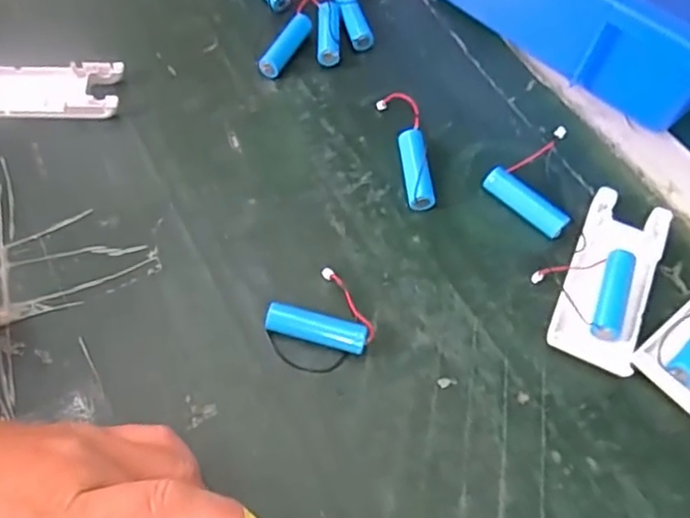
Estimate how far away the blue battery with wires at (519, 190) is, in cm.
35.9
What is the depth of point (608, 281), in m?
0.325
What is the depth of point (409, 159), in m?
0.358
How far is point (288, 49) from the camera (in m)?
0.408
